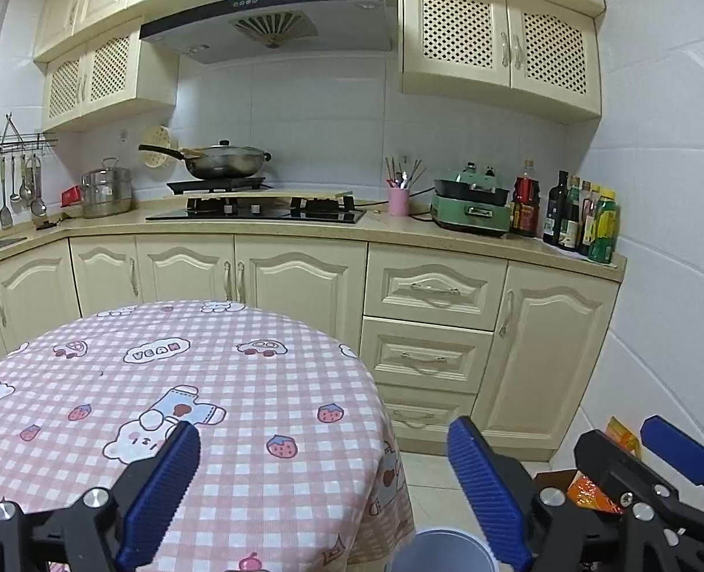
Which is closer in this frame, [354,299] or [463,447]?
[463,447]

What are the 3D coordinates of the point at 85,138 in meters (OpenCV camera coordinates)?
(-1.558, -0.959, 1.577)

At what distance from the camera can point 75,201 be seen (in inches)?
57.33

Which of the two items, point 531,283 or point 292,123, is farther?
point 292,123

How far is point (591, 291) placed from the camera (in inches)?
36.56

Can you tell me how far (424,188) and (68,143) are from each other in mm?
1984

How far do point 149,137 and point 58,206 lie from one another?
0.699 meters

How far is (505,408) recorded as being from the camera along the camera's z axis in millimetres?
1090

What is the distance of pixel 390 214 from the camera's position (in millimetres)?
1367

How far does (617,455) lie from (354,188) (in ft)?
4.869

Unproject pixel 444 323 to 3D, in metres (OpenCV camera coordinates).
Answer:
(0.275, 0.106, 1.032)

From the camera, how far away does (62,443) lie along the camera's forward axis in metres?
0.235

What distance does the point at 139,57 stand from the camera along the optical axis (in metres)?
1.125

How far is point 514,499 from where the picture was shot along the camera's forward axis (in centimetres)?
7.3

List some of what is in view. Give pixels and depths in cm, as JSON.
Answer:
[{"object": "round table", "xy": [202, 382], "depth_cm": 37.5}, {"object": "light blue bin", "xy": [441, 535], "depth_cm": 63.2}]

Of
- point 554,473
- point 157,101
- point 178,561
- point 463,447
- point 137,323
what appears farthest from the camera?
point 157,101

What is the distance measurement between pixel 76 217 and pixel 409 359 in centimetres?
179.5

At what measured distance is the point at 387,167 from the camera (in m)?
1.449
